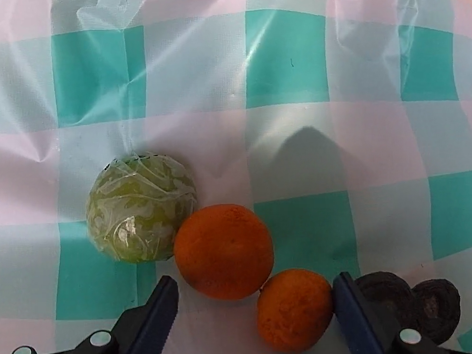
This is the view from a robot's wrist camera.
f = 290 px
[request] Tapping the plastic-wrapped green fruit located at (143, 197) on its right edge sends it which way, away from the centre or toward the centre of the image?
[reply] Away from the centre.
[request] One person says the orange located at (222, 246) is left of the plastic-wrapped green fruit located at (143, 197) in the camera view; another says right. Which word did the correct person use: left or right?
[reply] Right.
